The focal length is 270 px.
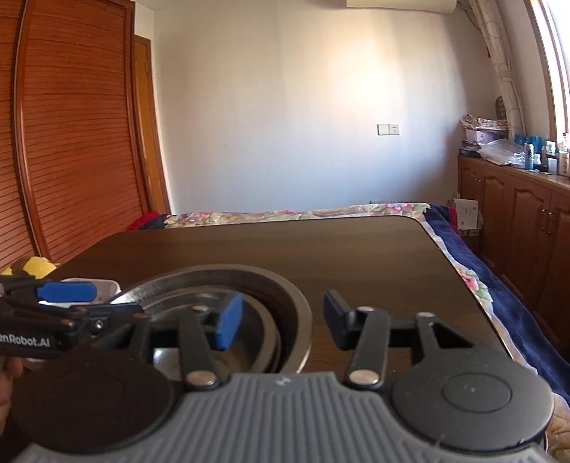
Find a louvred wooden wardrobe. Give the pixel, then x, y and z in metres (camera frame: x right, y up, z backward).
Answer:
[70,137], at (-0.887, 0.391, -0.841)

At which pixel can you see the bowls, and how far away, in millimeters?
[223,277], 189 millimeters

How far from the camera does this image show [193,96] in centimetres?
206.9

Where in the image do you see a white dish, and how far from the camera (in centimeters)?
[104, 286], 26.9 centimeters

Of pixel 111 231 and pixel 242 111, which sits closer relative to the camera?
pixel 111 231

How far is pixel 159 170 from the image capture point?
2.25 meters

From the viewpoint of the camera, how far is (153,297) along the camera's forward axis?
18.7 cm

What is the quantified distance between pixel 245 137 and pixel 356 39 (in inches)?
47.07

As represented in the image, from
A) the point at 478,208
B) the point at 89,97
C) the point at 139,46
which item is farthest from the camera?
the point at 139,46

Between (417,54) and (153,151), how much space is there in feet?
7.62

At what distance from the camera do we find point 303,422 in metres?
0.04

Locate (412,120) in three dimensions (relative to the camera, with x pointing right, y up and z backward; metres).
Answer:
(0.957, 0.833, -1.810)

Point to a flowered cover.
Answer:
[320, 213]

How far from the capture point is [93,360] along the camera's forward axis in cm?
5.3

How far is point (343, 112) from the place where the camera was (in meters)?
1.91

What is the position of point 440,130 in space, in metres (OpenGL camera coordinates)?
(1.190, 0.777, -1.777)

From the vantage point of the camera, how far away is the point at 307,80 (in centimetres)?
187.5

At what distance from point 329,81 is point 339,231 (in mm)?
1823

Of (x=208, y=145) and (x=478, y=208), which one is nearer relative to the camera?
(x=478, y=208)

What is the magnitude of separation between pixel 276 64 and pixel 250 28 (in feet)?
1.36

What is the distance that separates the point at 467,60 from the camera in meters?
1.51
